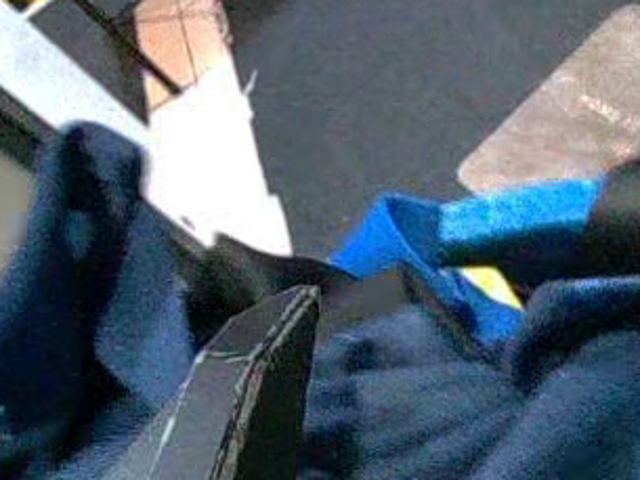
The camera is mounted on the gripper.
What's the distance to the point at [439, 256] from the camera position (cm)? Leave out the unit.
17.6

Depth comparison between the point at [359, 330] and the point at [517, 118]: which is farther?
point at [517, 118]

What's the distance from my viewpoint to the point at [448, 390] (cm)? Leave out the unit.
12.6

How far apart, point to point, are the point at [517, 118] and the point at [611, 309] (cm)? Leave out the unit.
101.9

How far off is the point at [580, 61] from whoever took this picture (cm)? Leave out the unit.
109.9

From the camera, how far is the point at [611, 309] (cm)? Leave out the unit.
12.2

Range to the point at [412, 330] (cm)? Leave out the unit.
14.7

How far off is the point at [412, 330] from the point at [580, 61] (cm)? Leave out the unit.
103.8

